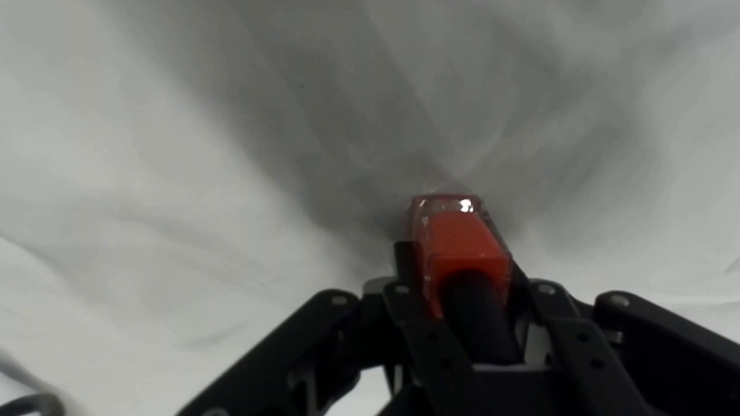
- estimated depth of point x=34, y=285: 185 mm
- point x=603, y=30 vs point x=203, y=208 nearer camera: point x=603, y=30
- depth to point x=37, y=216: 170 mm
- point x=275, y=305 observed depth: 191 mm
- point x=324, y=51 distance from viewpoint: 143 mm
- point x=272, y=284 depth estimate: 186 mm
